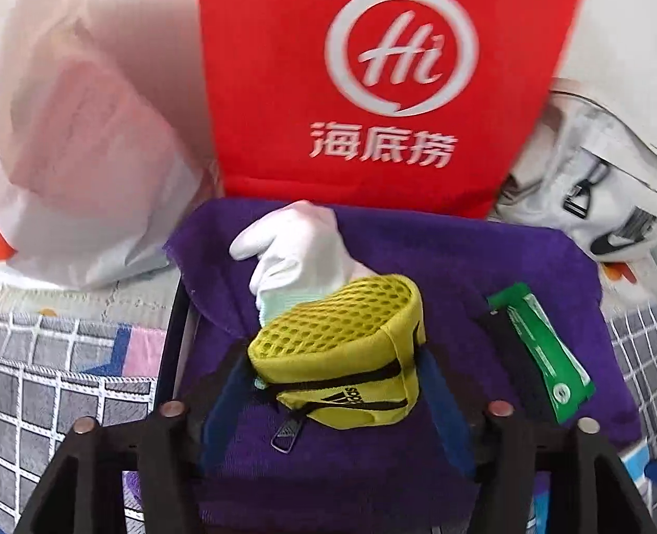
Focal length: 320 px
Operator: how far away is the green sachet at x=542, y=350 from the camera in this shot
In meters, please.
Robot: approx. 0.206 m
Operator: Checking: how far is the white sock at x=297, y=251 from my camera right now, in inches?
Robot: approx. 7.0 in
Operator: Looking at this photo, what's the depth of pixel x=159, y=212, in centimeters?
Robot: approx. 19.9 cm
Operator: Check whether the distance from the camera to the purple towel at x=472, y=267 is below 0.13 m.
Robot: no
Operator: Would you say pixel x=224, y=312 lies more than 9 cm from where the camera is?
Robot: yes
